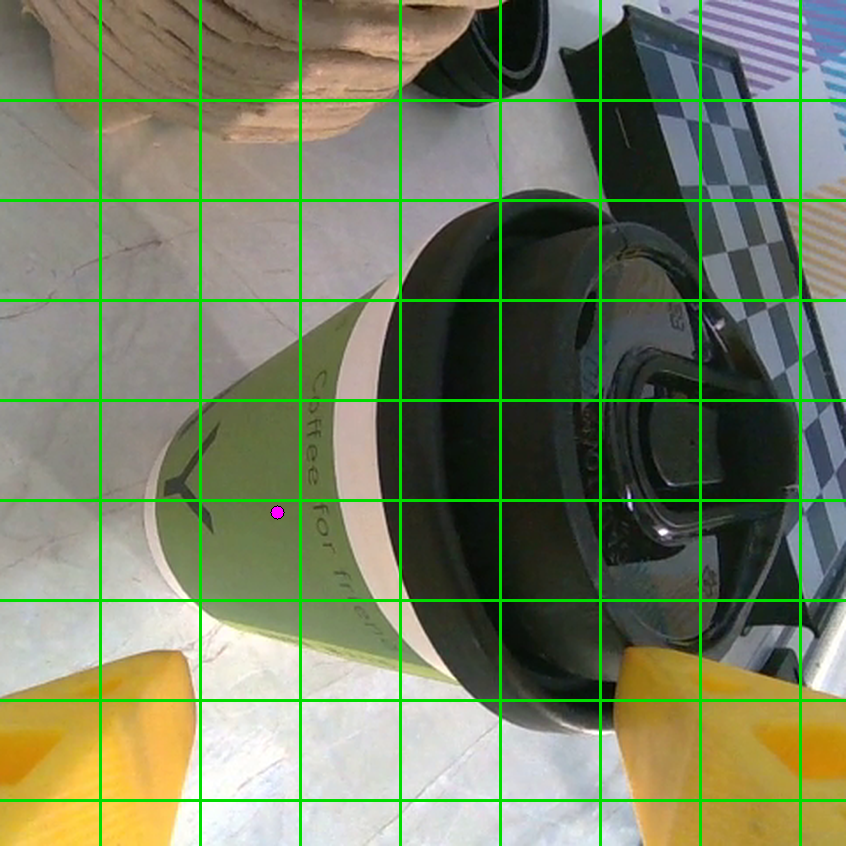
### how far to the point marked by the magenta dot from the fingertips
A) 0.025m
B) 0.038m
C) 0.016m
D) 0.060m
B)

